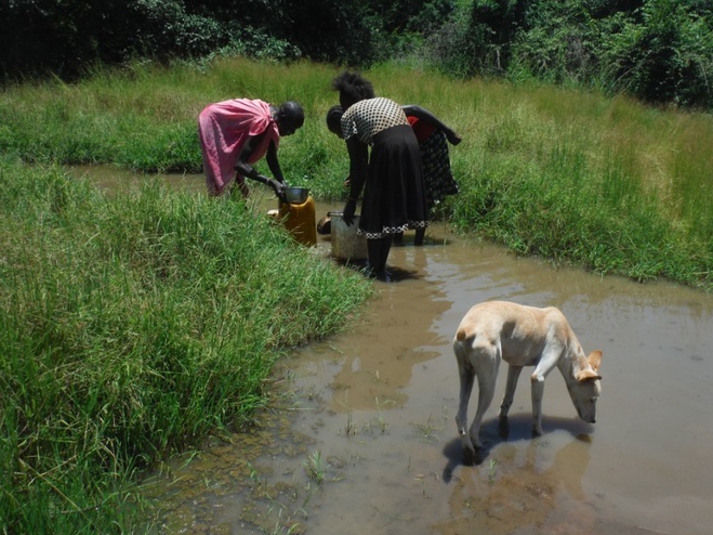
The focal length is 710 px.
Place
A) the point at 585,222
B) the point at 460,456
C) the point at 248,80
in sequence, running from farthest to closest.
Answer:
the point at 248,80
the point at 585,222
the point at 460,456

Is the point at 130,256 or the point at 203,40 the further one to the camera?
the point at 203,40

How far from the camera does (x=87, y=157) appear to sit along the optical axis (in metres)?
10.1

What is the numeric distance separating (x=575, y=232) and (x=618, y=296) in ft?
3.02

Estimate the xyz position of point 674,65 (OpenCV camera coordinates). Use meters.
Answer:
(6.02, -3.82, 13.34)

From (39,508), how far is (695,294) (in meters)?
5.15

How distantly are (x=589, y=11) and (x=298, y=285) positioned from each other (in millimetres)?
14631

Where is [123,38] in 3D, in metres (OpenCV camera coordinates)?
(-5.77, -5.68, 17.85)

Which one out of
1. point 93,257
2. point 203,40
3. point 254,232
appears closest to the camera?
point 93,257

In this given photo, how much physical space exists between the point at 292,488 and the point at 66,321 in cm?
139

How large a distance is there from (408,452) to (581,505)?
0.89 m

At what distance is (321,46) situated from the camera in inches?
789

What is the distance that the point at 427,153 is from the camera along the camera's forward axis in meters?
6.84

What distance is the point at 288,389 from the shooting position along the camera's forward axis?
4.25m

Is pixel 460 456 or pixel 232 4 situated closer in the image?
pixel 460 456

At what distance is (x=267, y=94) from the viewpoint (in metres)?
11.7

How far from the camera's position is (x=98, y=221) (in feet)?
16.2

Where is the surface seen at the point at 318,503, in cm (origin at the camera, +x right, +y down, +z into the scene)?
(-17, 108, 329)

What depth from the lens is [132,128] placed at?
10.6 m

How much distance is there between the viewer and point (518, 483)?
3537 millimetres

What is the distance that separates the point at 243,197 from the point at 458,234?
7.68 ft

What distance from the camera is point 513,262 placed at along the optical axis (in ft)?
21.6
